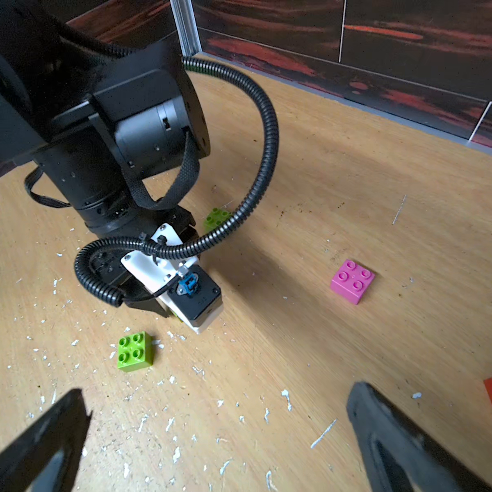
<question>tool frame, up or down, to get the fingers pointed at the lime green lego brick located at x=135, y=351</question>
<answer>down</answer>
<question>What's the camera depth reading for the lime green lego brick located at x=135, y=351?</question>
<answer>29.5cm</answer>
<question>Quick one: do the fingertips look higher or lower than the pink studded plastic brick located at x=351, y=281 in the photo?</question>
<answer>lower</answer>
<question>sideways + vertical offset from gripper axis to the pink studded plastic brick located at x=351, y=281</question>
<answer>14.4cm right, then 7.3cm down</answer>
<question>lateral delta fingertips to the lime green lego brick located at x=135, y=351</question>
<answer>8.2cm left</answer>
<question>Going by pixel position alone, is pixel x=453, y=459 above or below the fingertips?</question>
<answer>below</answer>
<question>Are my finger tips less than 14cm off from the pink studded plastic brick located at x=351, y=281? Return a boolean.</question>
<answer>false</answer>
